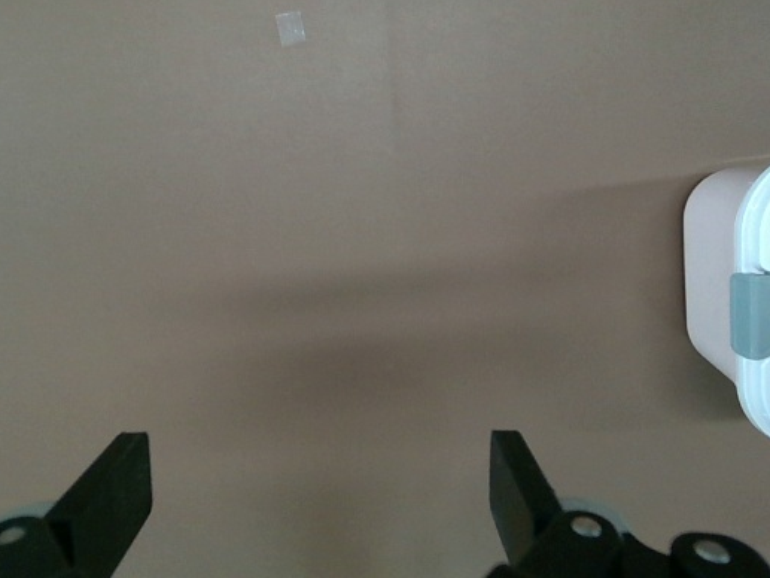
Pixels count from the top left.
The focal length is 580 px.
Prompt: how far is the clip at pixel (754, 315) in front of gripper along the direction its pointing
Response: Around 26.2 cm

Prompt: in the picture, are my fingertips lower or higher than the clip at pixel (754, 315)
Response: Lower

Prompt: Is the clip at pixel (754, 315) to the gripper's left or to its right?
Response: Right

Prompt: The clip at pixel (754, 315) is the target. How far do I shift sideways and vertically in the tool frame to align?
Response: 30.6 cm right, 2.7 cm down

